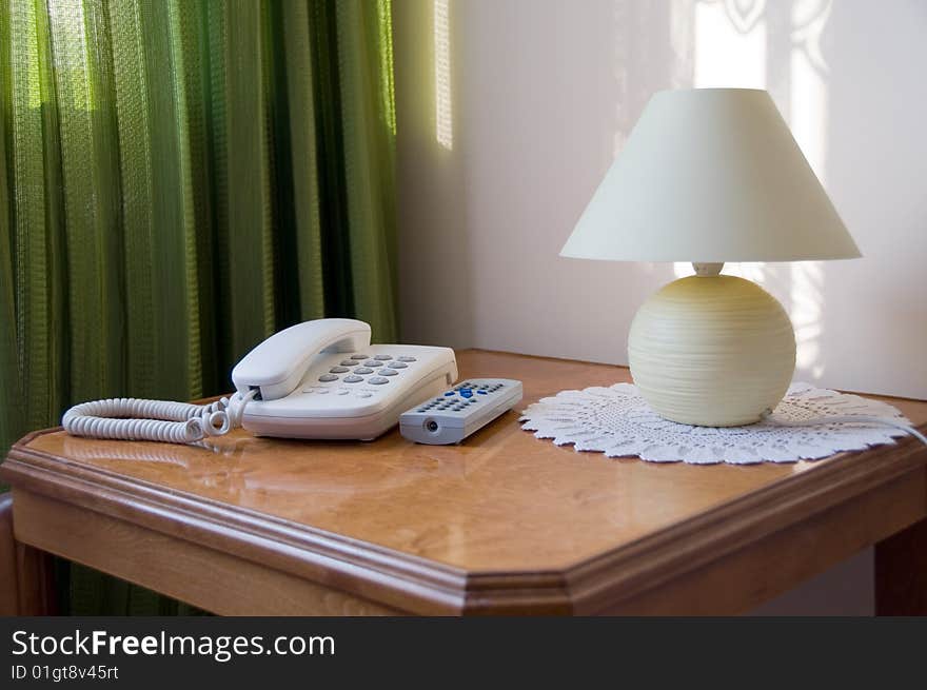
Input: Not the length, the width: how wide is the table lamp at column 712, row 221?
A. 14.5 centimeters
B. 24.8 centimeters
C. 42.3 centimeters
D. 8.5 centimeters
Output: B. 24.8 centimeters
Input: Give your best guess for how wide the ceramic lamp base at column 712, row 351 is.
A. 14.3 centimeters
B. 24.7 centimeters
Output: A. 14.3 centimeters
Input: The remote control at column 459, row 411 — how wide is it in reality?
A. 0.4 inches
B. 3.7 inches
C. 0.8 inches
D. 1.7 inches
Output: D. 1.7 inches
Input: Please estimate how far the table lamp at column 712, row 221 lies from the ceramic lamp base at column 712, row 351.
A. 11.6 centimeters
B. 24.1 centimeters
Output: A. 11.6 centimeters
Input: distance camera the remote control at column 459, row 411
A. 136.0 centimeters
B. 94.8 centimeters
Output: A. 136.0 centimeters
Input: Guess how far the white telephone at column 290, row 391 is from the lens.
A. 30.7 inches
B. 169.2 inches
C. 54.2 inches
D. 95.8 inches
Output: C. 54.2 inches
